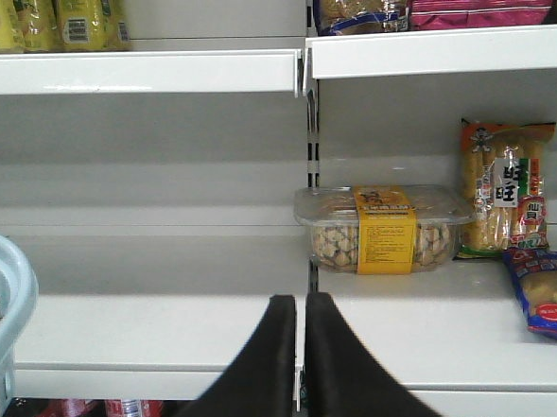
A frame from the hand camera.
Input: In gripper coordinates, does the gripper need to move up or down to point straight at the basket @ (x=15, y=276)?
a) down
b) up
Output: a)
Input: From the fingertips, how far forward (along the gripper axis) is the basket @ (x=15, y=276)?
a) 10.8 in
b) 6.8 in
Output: b)
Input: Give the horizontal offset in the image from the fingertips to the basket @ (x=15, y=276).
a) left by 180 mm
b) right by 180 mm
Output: a)
